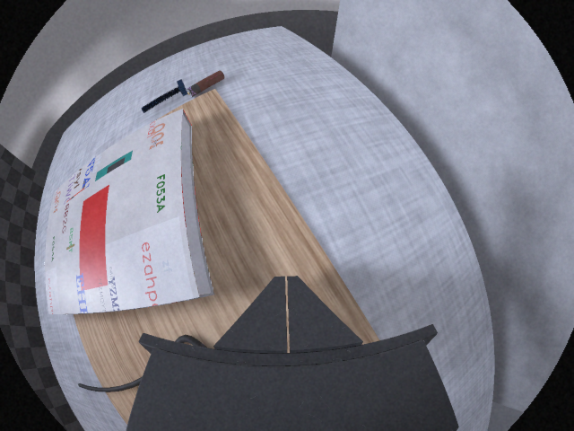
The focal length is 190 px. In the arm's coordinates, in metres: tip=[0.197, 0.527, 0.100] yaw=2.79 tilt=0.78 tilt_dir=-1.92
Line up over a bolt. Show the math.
Bolt: at (165, 96)
Going straight down, the gripper lands at: (286, 282)
Gap right in the image ≈ -0.148 m
Gap up in the image ≈ 0.209 m
Image right, in the arm's axes = (cos(yaw), sin(yaw)) = (cos(2.79), sin(2.79)) = (-0.939, 0.344)
Image up, in the arm's axes = (-sin(yaw), cos(yaw)) = (-0.344, -0.939)
Move = gap right × image right + gap up × image up = -0.148 × (-0.939, 0.344) + 0.209 × (-0.344, -0.939) = (0.067, -0.247) m
New position = tip + move = (0.197, 0.527) + (0.067, -0.247) = (0.264, 0.280) m
Distance to move = √(0.067² + (-0.247)²) = 0.256 m
Lined up already (within 0.02 m)? 0.256 ≥ 0.02, so no
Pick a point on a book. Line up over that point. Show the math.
Book: at (128, 226)
Going straight down, the gripper lands at: (286, 282)
Gap right in the image ≈ -0.116 m
Gap up in the image ≈ 0.033 m
Image right, in the arm's axes = (cos(yaw), sin(yaw)) = (cos(2.79), sin(2.79)) = (-0.939, 0.344)
Image up, in the arm's axes = (-sin(yaw), cos(yaw)) = (-0.344, -0.939)
Move = gap right × image right + gap up × image up = -0.116 × (-0.939, 0.344) + 0.033 × (-0.344, -0.939) = (0.098, -0.071) m
New position = tip + move = (0.197, 0.527) + (0.098, -0.071) = (0.295, 0.456) m
Distance to move = √(0.098² + (-0.071)²) = 0.121 m
Lined up already (within 0.02 m)? 0.121 ≥ 0.02, so no
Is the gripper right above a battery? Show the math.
Battery: at (205, 83)
Going straight down, the gripper lands at: (286, 282)
Gap right in the image ≈ -0.092 m
Gap up in the image ≈ 0.219 m
Image right, in the arm's axes = (cos(yaw), sin(yaw)) = (cos(2.79), sin(2.79)) = (-0.939, 0.344)
Image up, in the arm's axes = (-sin(yaw), cos(yaw)) = (-0.344, -0.939)
Move = gap right × image right + gap up × image up = -0.092 × (-0.939, 0.344) + 0.219 × (-0.344, -0.939) = (0.011, -0.237) m
New position = tip + move = (0.197, 0.527) + (0.011, -0.237) = (0.208, 0.290) m
Distance to move = √(0.011² + (-0.237)²) = 0.237 m
Lined up (within 0.02 m)? 0.237 ≥ 0.02, so no
